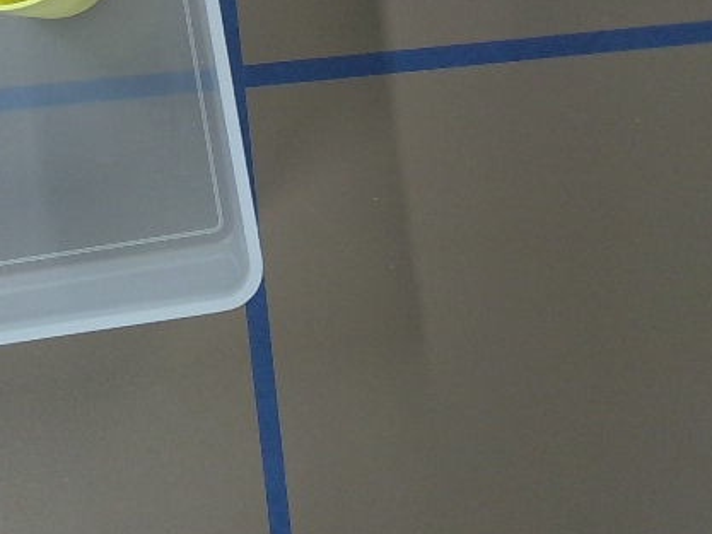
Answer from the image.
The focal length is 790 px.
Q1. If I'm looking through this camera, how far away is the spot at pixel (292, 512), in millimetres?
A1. About 379 millimetres

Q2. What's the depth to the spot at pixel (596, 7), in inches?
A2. About 14.3 inches

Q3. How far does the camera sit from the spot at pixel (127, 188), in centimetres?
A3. About 34.7 centimetres

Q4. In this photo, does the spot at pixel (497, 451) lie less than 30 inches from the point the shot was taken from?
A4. Yes

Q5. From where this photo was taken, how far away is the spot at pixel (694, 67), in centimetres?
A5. About 37.2 centimetres

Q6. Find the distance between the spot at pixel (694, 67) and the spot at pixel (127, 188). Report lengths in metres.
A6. About 0.264 metres

